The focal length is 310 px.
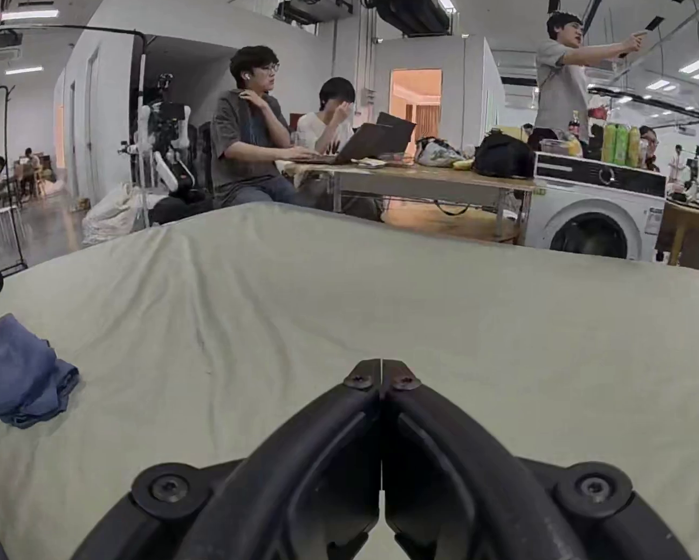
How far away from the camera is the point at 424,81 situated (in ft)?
17.21

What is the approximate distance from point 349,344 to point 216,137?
52.82 inches

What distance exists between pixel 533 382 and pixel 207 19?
206.12 inches

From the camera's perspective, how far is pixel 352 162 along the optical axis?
3.722 feet

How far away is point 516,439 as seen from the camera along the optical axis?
0.843ft

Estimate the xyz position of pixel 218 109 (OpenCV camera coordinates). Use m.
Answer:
(-0.681, -0.817, 1.292)

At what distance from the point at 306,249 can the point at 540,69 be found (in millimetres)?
1642

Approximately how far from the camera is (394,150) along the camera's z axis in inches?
56.34

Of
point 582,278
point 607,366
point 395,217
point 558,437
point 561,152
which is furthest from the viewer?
point 395,217

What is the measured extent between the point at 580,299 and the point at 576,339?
6.50 inches

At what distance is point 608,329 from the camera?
1.297 feet

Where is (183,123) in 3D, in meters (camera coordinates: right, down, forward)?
(-1.670, -1.435, 2.452)

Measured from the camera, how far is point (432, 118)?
5.70 meters

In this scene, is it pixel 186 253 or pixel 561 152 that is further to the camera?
pixel 561 152

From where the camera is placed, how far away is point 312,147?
1592mm

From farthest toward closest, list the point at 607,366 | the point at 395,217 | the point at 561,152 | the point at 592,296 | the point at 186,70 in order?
1. the point at 186,70
2. the point at 395,217
3. the point at 561,152
4. the point at 592,296
5. the point at 607,366

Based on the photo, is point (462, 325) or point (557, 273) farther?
point (557, 273)

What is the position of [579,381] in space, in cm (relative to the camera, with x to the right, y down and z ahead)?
(28.6, 14.4, 30.9)

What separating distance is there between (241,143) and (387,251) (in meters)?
0.99

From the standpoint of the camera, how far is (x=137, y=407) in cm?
28.2

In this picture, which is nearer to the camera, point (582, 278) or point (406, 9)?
point (582, 278)

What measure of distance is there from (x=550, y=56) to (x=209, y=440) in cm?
195.0

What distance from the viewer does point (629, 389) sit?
27.2 centimetres
